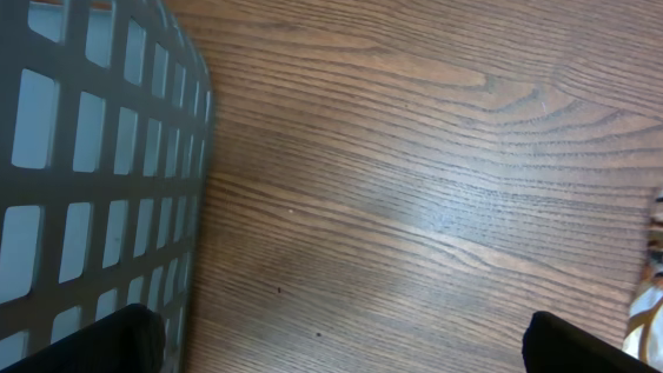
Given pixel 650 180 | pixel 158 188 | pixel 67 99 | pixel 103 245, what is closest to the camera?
pixel 67 99

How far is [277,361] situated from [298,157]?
15.9 cm

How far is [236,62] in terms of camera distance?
30.1cm

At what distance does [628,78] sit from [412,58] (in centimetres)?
16.0

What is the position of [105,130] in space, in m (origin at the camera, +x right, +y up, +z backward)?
(-0.083, 0.021, -0.142)

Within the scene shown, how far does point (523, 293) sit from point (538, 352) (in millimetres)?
217

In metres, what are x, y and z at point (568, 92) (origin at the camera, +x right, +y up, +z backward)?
(0.177, 0.070, -0.280)

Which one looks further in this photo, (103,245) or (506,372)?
(506,372)

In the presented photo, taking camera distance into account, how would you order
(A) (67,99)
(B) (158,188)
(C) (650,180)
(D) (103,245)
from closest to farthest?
1. (A) (67,99)
2. (D) (103,245)
3. (B) (158,188)
4. (C) (650,180)

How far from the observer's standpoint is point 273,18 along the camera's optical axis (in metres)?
0.30

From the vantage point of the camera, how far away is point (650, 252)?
10.73 inches

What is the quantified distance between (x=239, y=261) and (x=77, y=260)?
6.66 inches

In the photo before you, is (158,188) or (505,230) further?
(505,230)

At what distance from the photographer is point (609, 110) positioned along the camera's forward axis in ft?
0.91

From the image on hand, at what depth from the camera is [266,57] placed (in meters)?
0.30

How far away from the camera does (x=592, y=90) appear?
0.916ft

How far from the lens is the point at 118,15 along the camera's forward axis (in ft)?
0.47

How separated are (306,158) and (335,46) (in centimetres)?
8.9

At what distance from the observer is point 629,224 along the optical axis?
27.4 cm

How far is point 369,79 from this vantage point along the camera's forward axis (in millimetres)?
292

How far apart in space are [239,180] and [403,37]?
167mm

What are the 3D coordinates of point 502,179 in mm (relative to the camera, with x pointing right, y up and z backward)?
(128, 5, -282)

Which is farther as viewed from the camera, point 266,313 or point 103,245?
point 266,313
